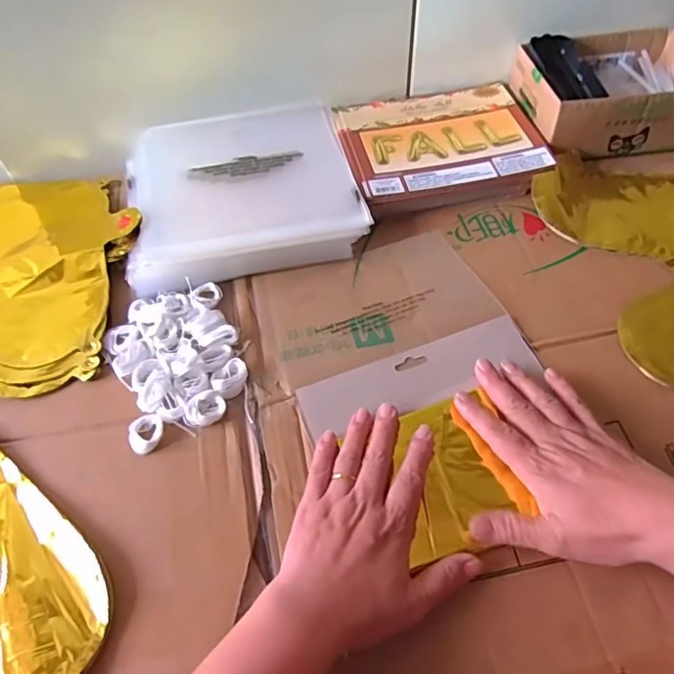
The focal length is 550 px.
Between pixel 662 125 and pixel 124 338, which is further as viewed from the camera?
pixel 662 125

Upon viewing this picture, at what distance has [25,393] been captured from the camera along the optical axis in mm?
452

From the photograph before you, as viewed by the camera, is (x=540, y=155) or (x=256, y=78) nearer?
(x=540, y=155)

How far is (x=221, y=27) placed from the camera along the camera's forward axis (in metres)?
0.679

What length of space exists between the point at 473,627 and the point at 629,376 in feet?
0.760

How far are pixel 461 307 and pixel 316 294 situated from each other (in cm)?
13.1

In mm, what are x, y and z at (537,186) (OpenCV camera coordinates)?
(199, -149, 549)

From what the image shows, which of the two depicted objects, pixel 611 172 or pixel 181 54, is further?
pixel 181 54

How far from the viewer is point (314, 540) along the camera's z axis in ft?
1.124

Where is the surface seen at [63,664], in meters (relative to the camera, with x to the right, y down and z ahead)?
(-0.167, 0.200, 0.332)

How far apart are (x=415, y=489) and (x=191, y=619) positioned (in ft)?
0.551

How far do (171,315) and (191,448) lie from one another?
5.01 inches

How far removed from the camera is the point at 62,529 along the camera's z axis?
376 mm

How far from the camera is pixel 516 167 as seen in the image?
21.87 inches

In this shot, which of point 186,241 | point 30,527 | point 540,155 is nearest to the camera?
point 30,527

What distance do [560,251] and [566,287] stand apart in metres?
0.047

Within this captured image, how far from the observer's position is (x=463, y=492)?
38.5cm

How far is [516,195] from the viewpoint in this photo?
57.3 centimetres

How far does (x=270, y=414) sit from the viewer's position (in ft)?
1.425

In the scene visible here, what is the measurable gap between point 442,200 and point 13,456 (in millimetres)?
442

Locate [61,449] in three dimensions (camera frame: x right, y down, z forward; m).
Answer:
(-0.213, 0.087, 0.422)

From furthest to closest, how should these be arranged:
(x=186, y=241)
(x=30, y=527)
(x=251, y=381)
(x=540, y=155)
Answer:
(x=540, y=155)
(x=186, y=241)
(x=251, y=381)
(x=30, y=527)

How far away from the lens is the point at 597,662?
33.5 cm
